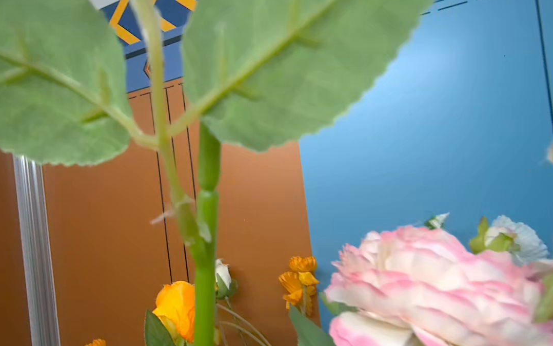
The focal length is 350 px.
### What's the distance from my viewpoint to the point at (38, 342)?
0.679 meters

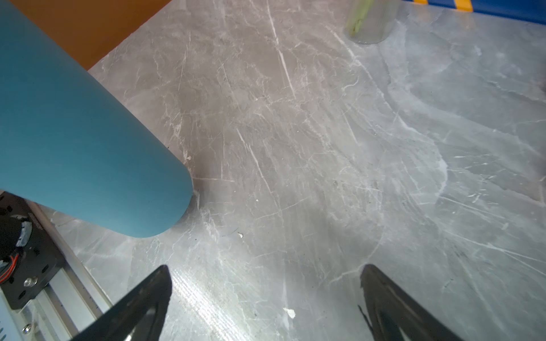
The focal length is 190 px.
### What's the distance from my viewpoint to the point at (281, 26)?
0.432 meters

